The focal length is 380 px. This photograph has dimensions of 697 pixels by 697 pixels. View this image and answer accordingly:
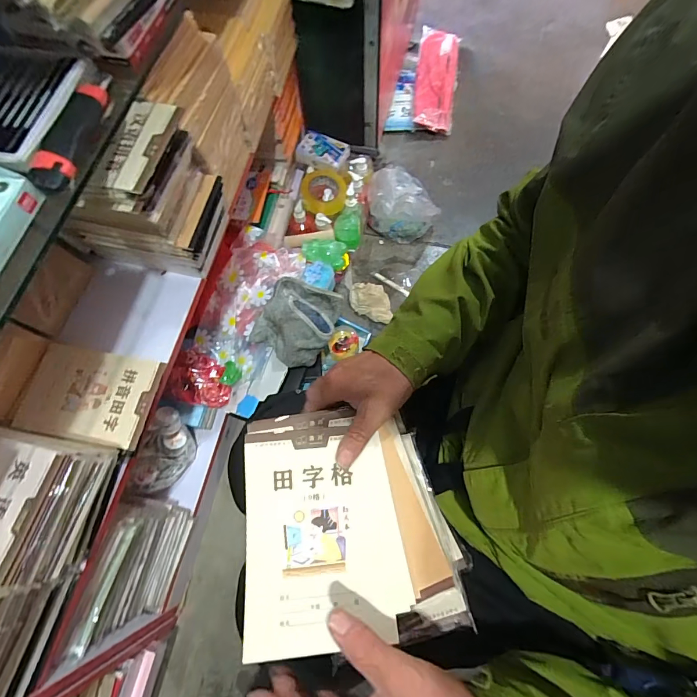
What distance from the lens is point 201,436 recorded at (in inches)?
32.94

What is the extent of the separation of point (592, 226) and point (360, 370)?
23.3cm

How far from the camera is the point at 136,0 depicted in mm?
389

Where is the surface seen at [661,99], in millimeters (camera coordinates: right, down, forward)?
(181, -144, 218)

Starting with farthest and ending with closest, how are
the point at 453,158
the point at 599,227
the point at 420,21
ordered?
the point at 420,21, the point at 453,158, the point at 599,227

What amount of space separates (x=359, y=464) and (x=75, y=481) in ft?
1.09

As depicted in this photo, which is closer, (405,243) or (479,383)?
(479,383)

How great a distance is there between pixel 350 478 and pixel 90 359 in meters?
0.46

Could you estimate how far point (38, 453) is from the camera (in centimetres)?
41.6

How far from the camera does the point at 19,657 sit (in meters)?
0.41

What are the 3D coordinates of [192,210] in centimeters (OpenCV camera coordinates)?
(-23.5, -20.8, 56.9)

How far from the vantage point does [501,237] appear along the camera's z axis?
0.42m

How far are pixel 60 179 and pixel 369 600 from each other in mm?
487

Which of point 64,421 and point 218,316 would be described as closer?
point 64,421

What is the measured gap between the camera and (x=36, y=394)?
0.56 meters

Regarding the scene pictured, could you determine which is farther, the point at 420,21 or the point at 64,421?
the point at 420,21

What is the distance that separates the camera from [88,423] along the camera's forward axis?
0.54 m

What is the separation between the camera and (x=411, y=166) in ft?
3.93

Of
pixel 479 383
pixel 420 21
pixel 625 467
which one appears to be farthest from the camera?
pixel 420 21

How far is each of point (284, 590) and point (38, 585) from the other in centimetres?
29.1

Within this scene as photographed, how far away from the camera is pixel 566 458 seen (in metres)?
0.23

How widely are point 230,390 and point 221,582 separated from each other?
41.1cm

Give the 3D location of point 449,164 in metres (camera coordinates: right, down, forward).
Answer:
(0.318, -0.582, 1.192)
